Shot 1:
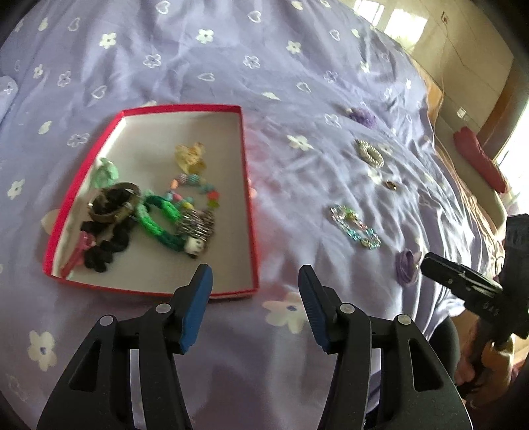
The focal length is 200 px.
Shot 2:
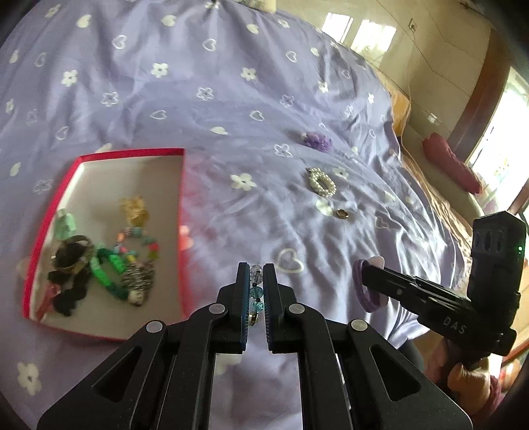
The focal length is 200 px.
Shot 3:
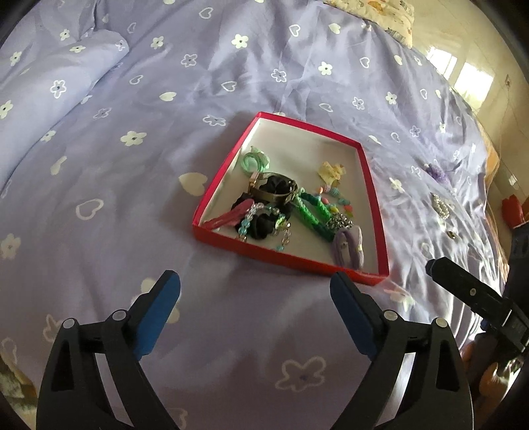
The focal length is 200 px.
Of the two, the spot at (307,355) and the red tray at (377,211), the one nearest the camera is the spot at (307,355).
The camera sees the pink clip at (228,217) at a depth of 8.3 in.
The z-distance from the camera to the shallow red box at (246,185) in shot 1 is 8.3 in.
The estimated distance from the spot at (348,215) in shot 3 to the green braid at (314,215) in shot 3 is 2.2 in.
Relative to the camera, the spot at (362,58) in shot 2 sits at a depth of 24.4 in.
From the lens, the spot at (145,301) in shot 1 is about 5.4 in away.
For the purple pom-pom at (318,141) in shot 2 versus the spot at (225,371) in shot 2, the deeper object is the purple pom-pom at (318,141) in shot 2.
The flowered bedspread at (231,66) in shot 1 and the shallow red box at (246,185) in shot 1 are 14.9 in apart.
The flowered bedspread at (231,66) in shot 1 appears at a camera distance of 15.4 in.
